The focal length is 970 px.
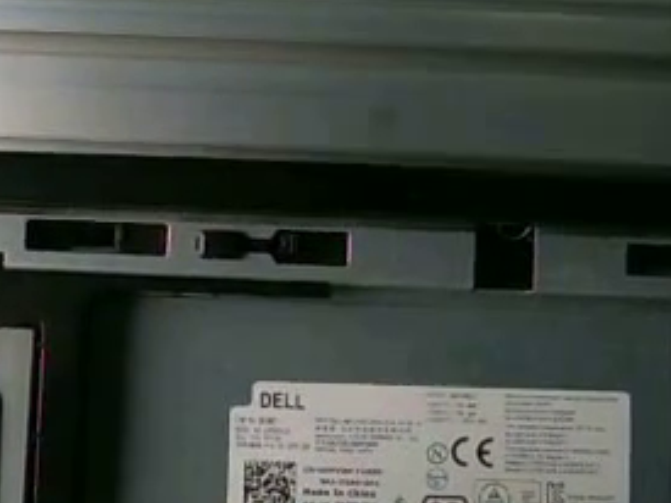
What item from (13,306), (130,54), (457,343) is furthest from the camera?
(130,54)

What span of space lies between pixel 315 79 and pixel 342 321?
182 mm

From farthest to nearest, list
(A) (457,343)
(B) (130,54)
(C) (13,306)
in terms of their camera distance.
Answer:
(B) (130,54) > (A) (457,343) > (C) (13,306)

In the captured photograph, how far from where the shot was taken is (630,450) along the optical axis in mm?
197

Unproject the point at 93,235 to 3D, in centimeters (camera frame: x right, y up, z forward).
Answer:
(-4.6, 0.3, 18.0)

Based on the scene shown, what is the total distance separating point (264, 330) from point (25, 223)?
5.1cm

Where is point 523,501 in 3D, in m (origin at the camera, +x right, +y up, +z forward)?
(0.036, -0.049, 0.193)

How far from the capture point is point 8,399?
170mm

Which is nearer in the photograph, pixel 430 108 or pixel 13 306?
pixel 13 306

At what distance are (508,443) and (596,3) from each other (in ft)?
0.74

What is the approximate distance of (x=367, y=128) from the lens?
0.36 metres

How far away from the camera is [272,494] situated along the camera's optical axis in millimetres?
187

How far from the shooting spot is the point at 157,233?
0.593 feet

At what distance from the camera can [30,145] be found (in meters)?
0.34

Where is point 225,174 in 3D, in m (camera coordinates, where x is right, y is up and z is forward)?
(-0.021, 0.014, 0.180)

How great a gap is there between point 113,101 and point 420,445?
20.7 centimetres

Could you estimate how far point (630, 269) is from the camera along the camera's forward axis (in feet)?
0.62

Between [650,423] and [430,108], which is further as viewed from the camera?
[430,108]

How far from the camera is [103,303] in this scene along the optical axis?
0.18 metres

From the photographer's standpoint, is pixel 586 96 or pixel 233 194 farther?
pixel 586 96

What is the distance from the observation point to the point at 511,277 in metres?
0.19

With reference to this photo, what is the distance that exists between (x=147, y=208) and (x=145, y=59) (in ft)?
0.61

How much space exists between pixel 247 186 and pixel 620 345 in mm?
79
